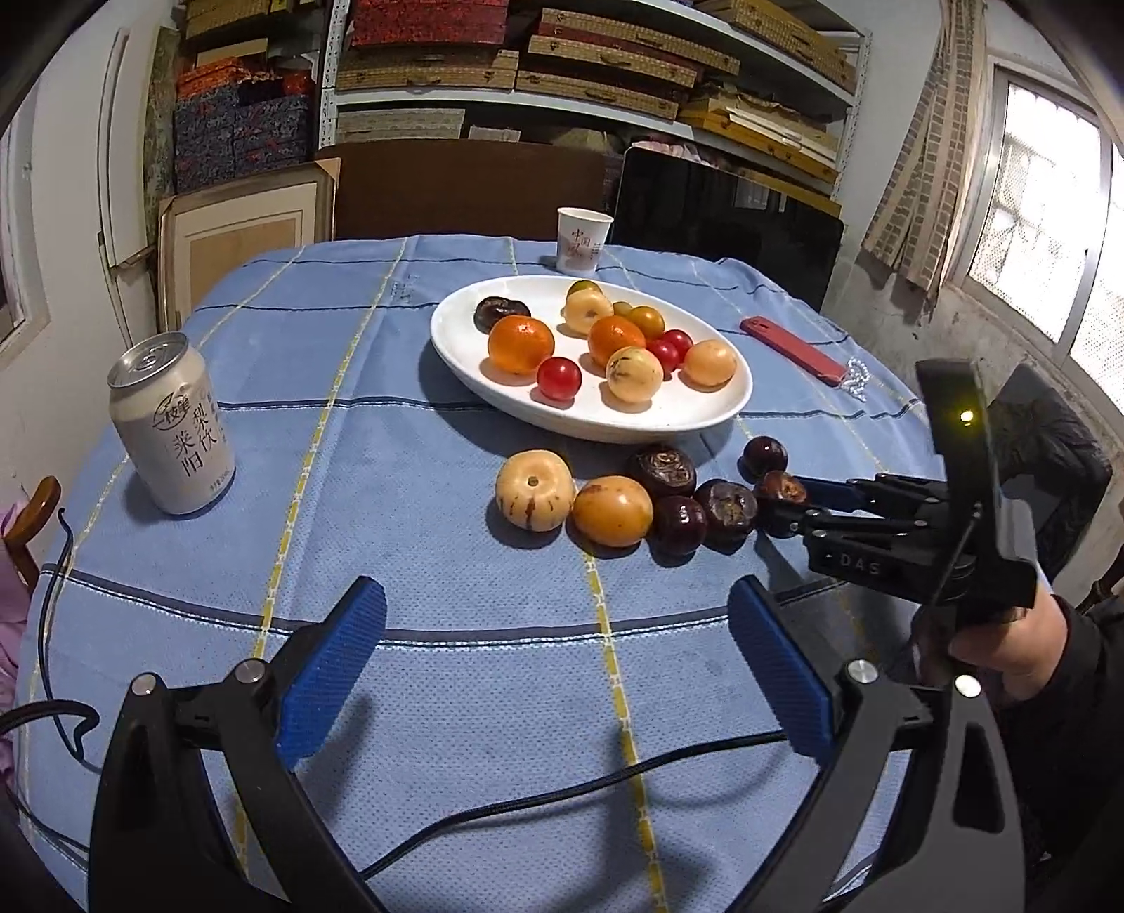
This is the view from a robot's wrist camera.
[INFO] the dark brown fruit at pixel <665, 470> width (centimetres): 4.1
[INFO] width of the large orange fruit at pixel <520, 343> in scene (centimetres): 4.6
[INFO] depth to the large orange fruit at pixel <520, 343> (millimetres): 285
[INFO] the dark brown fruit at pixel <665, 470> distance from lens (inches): 9.5
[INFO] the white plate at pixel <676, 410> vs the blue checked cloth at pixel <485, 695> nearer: blue checked cloth
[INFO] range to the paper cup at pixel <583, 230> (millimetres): 482
